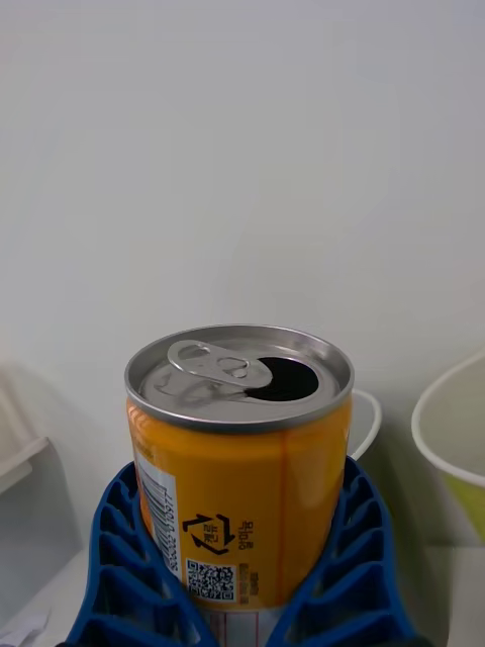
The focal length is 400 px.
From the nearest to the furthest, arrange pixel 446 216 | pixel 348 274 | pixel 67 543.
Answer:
1. pixel 446 216
2. pixel 348 274
3. pixel 67 543

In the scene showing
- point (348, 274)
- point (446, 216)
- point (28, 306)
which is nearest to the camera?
point (446, 216)

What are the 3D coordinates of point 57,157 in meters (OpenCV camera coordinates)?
(-0.252, -0.229, 0.539)

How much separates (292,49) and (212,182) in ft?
0.498

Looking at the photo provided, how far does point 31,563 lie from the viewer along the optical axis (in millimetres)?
950

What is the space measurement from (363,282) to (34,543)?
3.568ft

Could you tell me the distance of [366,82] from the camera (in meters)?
0.346

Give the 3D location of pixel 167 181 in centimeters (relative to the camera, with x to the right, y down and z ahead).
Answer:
(-9.0, -17.3, 47.9)

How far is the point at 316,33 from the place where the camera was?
13.79 inches

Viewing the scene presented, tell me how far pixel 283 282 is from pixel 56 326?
43.5 cm

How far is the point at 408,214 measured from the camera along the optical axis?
36.5 centimetres

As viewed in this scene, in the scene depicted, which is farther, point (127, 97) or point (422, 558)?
point (127, 97)

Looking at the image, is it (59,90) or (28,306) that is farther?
(28,306)

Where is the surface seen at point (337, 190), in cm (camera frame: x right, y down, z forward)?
(9.5, -13.2, 38.9)

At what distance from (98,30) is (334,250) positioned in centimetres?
36.4

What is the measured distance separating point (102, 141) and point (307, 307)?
332 mm

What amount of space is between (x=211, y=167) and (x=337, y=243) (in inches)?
6.57

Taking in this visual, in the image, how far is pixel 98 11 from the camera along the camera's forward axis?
43.3 centimetres

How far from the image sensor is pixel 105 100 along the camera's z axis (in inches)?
18.64

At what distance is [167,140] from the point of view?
0.457 meters

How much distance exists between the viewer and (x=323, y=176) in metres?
0.391

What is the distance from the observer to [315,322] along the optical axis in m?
0.450

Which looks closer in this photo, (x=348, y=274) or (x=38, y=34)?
(x=348, y=274)
